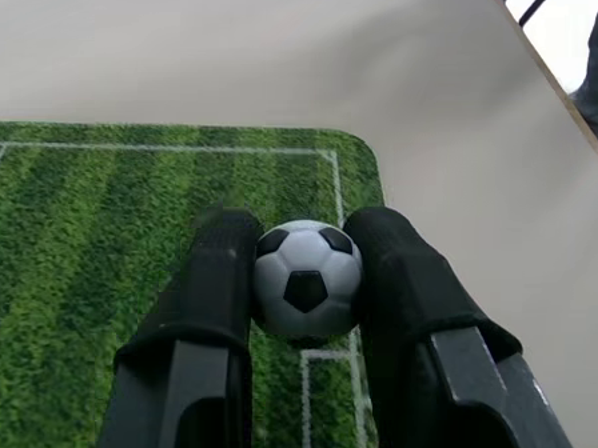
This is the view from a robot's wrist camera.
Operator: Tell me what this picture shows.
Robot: Two dark gripper fingers are on either side of a small soccer ball above a green mat marked like a sports pitch on a pale table.
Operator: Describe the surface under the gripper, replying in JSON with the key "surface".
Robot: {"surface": "a green mat printed like a grass pitch with white lines, lying on a pale tabletop"}
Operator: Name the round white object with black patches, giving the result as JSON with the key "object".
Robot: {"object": "soccer ball"}
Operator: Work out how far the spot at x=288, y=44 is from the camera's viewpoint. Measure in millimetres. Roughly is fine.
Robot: 226 mm.
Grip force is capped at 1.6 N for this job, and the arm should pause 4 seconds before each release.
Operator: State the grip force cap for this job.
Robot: The grip force is capped at 1.6 N.
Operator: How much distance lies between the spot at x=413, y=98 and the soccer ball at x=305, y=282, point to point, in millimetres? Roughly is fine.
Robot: 136 mm.
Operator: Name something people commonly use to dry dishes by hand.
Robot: A tea towel
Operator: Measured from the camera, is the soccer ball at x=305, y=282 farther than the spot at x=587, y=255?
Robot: Nope.
